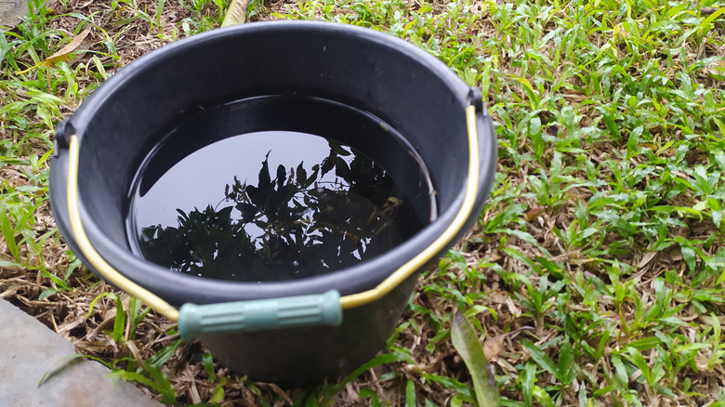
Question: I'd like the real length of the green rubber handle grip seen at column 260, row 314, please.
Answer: about 9.2 cm

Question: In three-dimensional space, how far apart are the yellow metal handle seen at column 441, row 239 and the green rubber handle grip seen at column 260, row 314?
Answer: about 12.0 cm

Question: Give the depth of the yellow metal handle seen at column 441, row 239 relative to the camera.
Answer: about 40.5 cm

